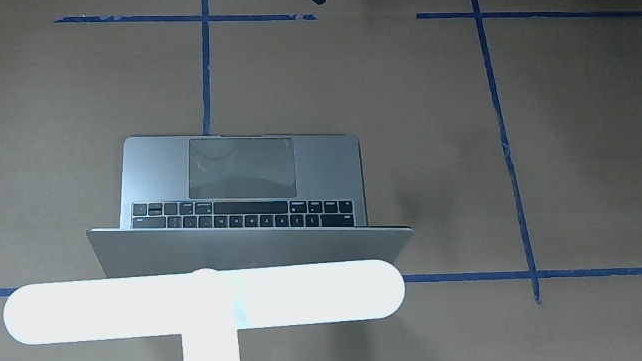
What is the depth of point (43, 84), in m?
0.940
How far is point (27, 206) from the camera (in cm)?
86.7
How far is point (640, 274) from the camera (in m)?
0.866
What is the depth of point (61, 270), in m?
0.836
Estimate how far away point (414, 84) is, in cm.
96.8
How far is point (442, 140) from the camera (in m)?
0.931
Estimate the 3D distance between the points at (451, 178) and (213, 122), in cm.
32.4
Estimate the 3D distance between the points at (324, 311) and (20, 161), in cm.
55.7
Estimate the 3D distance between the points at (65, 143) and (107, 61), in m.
0.141
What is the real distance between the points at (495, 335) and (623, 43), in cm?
50.3
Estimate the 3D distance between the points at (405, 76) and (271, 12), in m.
0.215
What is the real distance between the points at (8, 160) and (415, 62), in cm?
57.0
